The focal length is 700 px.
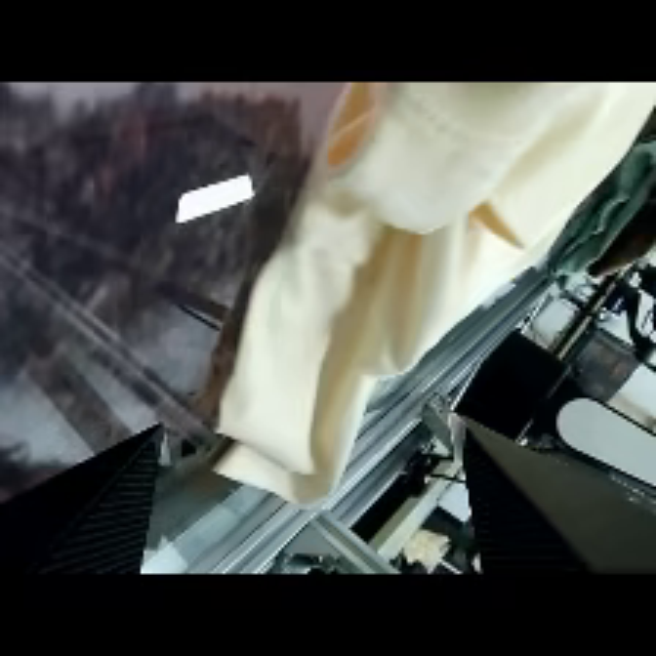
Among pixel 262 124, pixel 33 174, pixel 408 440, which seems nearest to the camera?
pixel 33 174

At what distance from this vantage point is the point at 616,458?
27.03 inches

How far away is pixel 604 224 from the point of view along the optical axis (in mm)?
875

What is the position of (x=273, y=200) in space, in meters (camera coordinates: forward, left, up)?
(0.238, 0.011, 0.047)

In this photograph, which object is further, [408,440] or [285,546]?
[408,440]

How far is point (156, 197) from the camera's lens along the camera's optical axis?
0.190 meters

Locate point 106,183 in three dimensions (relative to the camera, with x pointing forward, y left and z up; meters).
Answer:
(0.173, 0.049, 0.038)

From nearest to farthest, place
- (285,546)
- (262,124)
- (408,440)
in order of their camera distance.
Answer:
(262,124) → (285,546) → (408,440)

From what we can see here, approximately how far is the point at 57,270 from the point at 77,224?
13mm

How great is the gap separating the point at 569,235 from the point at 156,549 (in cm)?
71.9

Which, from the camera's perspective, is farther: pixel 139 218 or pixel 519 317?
pixel 519 317

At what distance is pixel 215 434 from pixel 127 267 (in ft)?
0.431

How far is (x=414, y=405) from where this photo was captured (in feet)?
1.956

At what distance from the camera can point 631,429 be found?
68.3cm

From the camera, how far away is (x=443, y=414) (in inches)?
23.41

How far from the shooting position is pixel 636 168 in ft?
2.707

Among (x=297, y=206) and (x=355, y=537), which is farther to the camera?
(x=355, y=537)

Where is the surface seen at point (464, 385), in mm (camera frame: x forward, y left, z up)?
(711, -160, -46)

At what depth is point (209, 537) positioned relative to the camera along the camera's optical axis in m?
0.381

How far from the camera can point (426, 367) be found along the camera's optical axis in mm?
617

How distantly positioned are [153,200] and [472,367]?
544 millimetres

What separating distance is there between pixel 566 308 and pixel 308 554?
274.1 cm

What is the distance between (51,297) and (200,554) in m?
0.246
